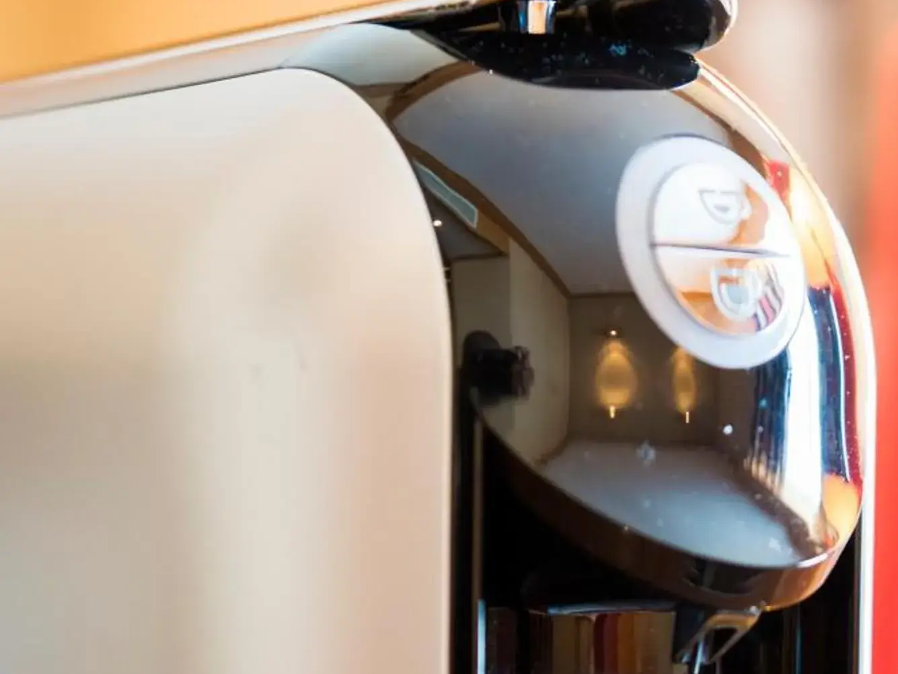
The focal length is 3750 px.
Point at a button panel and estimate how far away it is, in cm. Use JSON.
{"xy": [709, 250], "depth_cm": 72.6}
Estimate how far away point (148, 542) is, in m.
0.749
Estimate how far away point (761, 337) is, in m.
0.727
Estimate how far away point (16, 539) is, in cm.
78.5
